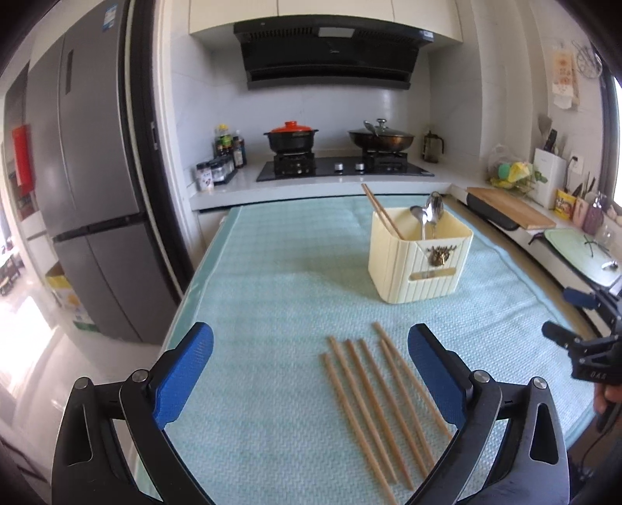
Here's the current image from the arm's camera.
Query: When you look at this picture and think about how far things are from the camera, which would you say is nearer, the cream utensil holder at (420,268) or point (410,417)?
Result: point (410,417)
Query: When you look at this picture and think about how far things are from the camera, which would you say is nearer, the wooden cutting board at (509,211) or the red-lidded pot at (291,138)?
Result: wooden cutting board
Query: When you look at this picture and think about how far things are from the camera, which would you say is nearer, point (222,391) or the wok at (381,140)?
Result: point (222,391)
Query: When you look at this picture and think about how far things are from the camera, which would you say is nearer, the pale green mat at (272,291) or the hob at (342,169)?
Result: pale green mat
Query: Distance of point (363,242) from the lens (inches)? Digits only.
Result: 22.4
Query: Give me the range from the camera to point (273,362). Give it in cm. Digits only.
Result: 30.6
